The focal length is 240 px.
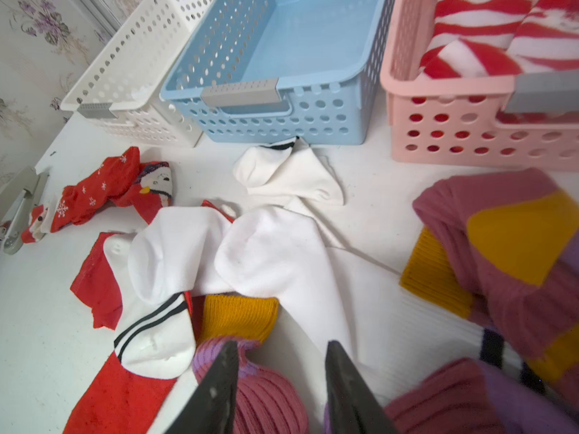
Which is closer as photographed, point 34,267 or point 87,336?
point 87,336

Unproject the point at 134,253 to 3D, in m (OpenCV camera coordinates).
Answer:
(-0.149, 0.033, 0.225)

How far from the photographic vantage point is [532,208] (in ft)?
0.41

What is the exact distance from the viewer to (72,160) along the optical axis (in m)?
0.44

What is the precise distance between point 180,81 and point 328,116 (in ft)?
0.57

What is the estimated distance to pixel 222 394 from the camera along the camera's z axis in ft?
0.24

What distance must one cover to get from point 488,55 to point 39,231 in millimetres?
564

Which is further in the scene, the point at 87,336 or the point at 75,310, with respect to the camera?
the point at 75,310

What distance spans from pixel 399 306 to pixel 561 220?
0.09 meters

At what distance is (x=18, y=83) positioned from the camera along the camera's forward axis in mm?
490

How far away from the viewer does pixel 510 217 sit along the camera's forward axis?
12.7cm

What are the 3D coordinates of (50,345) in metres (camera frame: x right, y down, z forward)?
(-0.276, 0.138, 0.267)

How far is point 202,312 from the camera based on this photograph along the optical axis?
0.709 feet

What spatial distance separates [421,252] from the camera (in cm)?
17.8

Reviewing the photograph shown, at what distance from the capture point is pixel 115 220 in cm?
32.0

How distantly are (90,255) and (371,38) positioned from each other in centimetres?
36.3

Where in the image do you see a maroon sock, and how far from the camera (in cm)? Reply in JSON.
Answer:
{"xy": [265, 394], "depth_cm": 16.3}

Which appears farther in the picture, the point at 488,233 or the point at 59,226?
the point at 59,226
